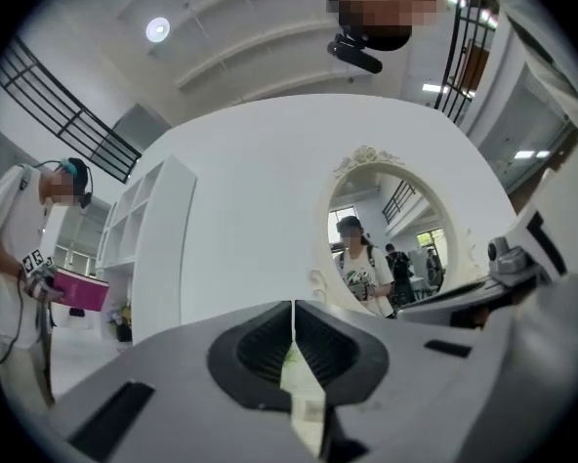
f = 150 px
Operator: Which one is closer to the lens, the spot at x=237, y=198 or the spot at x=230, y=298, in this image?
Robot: spot at x=230, y=298
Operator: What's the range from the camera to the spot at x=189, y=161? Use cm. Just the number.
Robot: 104.4
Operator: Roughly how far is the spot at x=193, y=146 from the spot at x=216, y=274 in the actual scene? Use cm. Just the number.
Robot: 130.1
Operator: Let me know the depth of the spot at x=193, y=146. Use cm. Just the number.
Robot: 114.8
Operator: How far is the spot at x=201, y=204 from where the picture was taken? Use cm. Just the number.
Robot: 78.5
